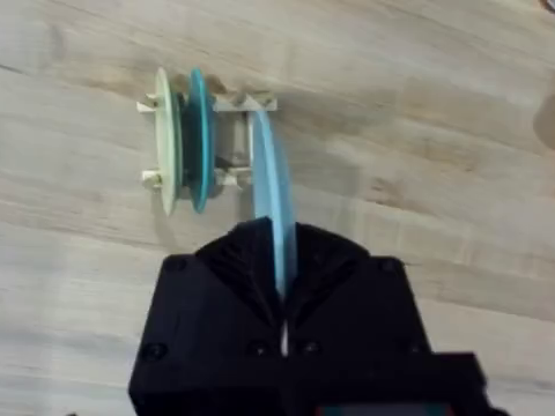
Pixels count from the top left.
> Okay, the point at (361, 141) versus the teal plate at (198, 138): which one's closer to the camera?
the teal plate at (198, 138)
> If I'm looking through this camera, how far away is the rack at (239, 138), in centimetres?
40.3 centimetres
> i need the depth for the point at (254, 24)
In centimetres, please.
39.1 centimetres
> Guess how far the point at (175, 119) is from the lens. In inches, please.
11.3 inches
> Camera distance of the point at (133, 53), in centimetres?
37.9 centimetres
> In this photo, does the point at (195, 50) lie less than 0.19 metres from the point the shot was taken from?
no
